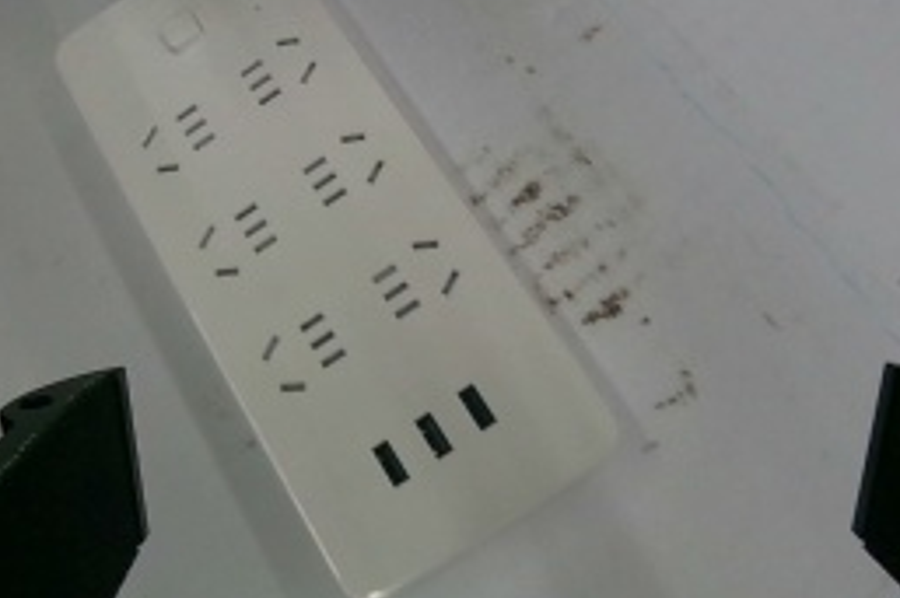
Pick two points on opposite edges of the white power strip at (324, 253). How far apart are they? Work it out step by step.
True size ≈ 8.4 cm
Endpoints: (204, 334), (443, 175)
Size in pixels = √((443 - 204)² + (334 - 175)²) = 287 px
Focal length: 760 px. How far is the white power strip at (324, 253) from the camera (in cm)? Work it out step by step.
Distance from the camera = focal length · true size / size in pixels = 760 · 8.4 / 287 = 22.2 cm
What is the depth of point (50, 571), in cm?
7.8
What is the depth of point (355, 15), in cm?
27.2
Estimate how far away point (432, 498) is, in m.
0.202
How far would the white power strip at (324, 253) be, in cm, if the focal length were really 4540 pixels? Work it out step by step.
Distance from the camera = focal length · true size / size in pixels = 4540 · 8.4 / 287 = 132.9 cm
